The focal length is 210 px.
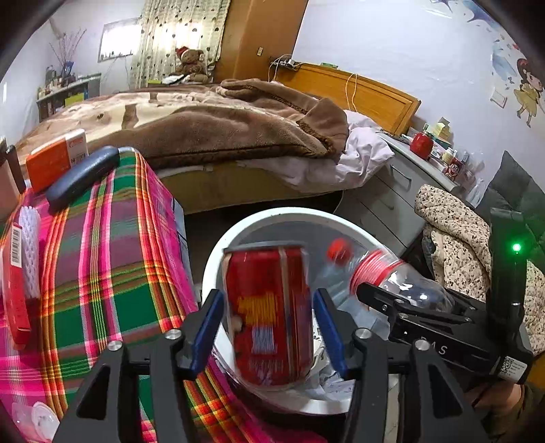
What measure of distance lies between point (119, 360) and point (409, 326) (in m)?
0.148

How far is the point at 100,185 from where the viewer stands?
8.87 inches

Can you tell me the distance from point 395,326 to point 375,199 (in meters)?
0.756

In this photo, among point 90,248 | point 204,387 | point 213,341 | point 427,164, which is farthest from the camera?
point 427,164

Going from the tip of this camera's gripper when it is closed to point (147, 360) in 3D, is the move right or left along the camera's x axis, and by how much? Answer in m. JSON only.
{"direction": "left", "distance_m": 0.048}

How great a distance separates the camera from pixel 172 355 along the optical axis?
0.063m

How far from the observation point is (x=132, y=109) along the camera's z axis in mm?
611

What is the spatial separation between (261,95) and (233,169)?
0.772 meters

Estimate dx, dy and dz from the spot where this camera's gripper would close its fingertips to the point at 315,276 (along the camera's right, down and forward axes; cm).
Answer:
(7.0, 2.2, 17.9)

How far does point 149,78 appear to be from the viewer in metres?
1.539

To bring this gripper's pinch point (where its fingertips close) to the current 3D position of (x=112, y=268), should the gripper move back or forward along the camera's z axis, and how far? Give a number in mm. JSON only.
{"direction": "forward", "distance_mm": 24}

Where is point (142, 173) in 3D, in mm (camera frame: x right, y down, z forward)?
(-199, -102, 272)

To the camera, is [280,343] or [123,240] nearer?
[280,343]

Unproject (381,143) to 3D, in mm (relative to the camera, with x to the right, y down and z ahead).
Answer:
(377, -322, 584)

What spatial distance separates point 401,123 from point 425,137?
41.9 cm

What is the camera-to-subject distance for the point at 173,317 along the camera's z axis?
14.7 centimetres

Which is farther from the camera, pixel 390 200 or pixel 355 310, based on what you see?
pixel 390 200

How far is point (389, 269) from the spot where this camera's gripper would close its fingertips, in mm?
110

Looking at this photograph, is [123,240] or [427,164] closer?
[123,240]

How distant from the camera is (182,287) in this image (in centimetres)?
20.4

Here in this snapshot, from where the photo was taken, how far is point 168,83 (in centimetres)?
152.5

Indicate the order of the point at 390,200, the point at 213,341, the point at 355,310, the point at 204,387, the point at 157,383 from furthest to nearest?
the point at 390,200 > the point at 355,310 > the point at 204,387 > the point at 213,341 > the point at 157,383

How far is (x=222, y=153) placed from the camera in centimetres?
54.1

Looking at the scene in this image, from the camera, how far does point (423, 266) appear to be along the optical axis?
1.575 feet

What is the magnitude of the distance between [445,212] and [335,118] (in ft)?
1.839

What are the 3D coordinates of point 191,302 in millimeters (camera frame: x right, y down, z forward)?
(-82, 65, 199)

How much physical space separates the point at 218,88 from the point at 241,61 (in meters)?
0.526
